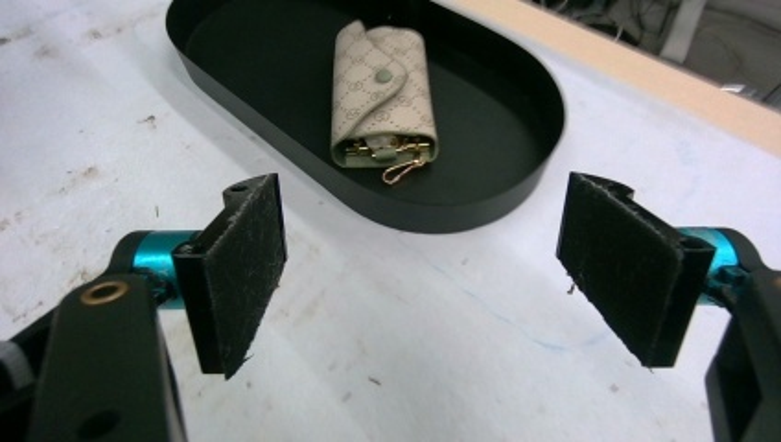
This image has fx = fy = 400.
Query: Output the position of the beige monogram key pouch relative to the camera: x, y, z in cm, axes x right, y down, z forward.
Result: (-0.3, -4.9, 22.5)
